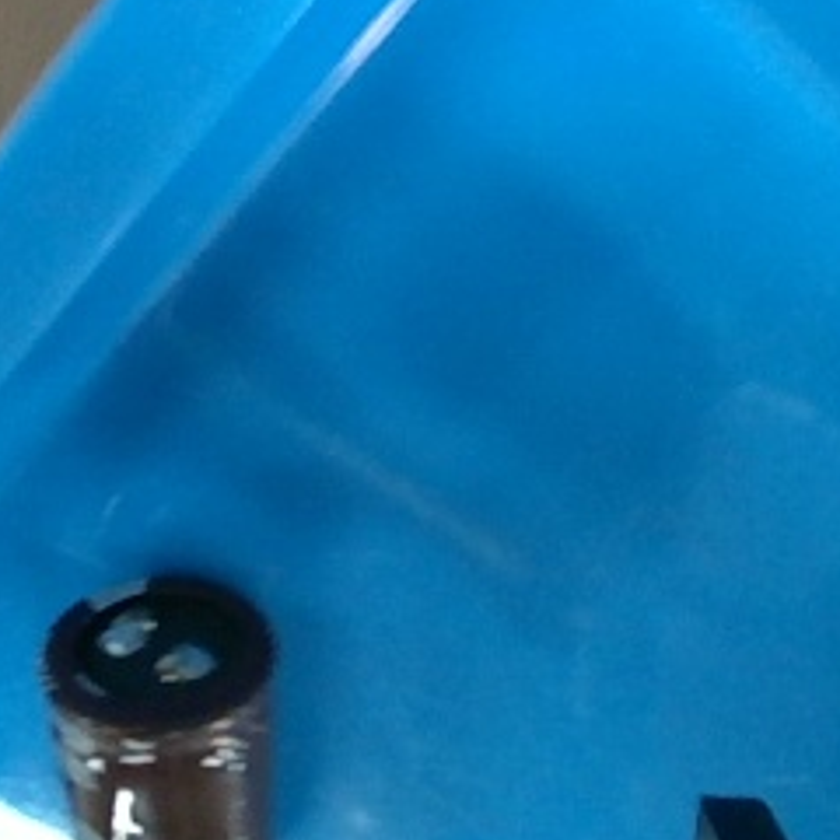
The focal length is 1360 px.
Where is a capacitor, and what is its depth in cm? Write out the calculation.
Position in the image: (166, 803)
Endpoints: (71, 808), (271, 808)
Size in the image = 271 - 71 = 200 px
True size ≈ 2.5 cm
Depth = focal length * true size / size in the image = 1360 * 2.5 / 200 = 17.0 cm
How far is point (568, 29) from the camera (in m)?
0.138
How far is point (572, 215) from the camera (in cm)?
14.7
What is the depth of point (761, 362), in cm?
15.4
